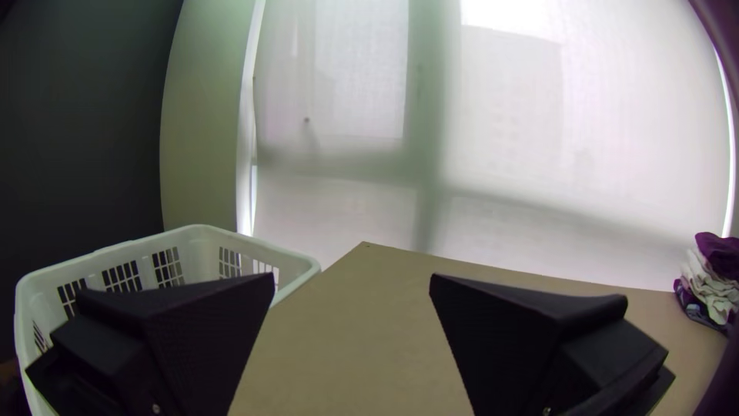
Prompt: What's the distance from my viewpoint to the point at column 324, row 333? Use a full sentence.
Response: Looking through the camera, the point at column 324, row 333 is about 290mm away.

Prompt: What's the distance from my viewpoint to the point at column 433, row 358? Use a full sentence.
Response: Looking through the camera, the point at column 433, row 358 is about 252mm away.

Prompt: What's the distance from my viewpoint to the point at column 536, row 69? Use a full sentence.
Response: Looking through the camera, the point at column 536, row 69 is about 434mm away.

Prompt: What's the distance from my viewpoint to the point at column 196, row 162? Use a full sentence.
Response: Looking through the camera, the point at column 196, row 162 is about 844mm away.

